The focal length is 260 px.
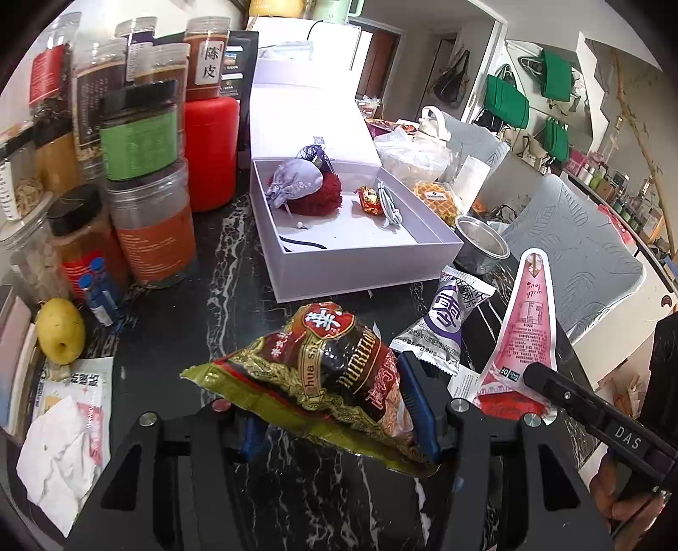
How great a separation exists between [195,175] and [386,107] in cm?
379.9

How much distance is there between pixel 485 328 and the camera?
28.0cm

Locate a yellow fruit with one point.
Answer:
(59, 331)

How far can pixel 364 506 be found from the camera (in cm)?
13.2

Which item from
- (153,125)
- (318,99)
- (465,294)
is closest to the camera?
(153,125)

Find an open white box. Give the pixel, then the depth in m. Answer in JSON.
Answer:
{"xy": [352, 259], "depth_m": 0.236}

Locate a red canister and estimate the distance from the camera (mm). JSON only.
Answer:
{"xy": [212, 153], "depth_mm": 264}

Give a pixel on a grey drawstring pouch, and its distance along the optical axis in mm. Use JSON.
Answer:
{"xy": [297, 185], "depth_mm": 292}

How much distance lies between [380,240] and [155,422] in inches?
13.06

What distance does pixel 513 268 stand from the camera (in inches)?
16.07

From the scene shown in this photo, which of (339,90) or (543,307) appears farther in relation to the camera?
(339,90)

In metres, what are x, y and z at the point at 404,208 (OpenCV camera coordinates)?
(0.103, -0.121, 0.383)

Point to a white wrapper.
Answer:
(64,441)

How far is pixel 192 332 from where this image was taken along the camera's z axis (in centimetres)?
19.7

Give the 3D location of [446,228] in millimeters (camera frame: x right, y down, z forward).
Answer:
(143, -76, 314)

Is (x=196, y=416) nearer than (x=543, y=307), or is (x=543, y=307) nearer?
(x=196, y=416)

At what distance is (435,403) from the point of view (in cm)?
7.9

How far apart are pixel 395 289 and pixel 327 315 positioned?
0.694 ft

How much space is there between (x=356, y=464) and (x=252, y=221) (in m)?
0.300

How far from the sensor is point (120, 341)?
0.551 feet

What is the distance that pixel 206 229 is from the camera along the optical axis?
0.963 feet

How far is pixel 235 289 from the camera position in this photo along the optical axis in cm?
24.2
